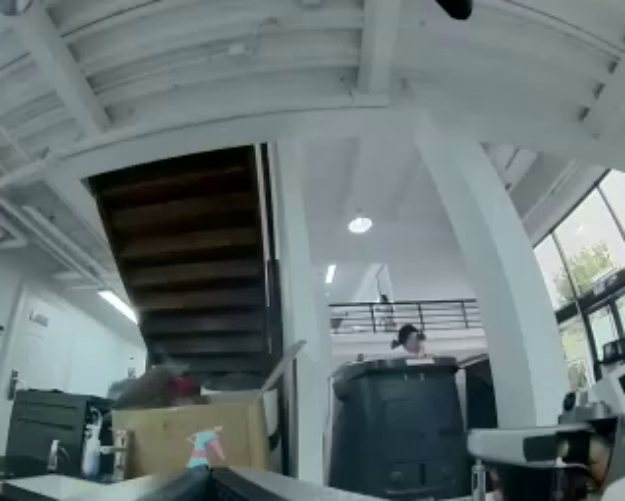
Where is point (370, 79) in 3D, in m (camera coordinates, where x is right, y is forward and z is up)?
(0.372, 1.755, 0.979)

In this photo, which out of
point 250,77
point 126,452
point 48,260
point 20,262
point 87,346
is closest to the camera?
point 126,452

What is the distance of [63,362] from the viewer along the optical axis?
248.8 centimetres

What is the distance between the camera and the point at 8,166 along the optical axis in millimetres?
1545

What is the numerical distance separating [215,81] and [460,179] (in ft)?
4.760

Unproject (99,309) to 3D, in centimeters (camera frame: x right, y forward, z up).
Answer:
(-297.9, 341.1, -73.5)

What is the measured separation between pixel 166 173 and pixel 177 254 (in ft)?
2.163

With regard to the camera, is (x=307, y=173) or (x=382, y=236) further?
(x=382, y=236)

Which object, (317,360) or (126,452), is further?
(317,360)

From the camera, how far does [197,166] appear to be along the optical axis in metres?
2.054

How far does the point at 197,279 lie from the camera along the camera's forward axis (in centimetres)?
234.8

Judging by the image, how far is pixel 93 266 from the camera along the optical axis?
2590 millimetres

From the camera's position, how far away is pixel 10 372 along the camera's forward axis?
166.7 centimetres

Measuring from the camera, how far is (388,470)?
40.14 inches

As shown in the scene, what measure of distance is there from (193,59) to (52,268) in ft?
9.043

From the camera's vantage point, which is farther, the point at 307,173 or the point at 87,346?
the point at 87,346

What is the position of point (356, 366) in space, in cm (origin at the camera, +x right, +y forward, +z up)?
(21.5, 129.5, -49.9)

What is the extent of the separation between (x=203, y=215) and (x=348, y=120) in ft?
3.891

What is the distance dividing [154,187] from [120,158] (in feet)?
1.183

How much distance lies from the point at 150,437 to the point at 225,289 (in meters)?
1.852

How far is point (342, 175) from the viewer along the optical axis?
2.677 meters

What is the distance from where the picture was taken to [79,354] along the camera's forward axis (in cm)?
281.5

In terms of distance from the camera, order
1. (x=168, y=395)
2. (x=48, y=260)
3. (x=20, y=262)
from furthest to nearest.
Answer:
(x=48, y=260), (x=20, y=262), (x=168, y=395)
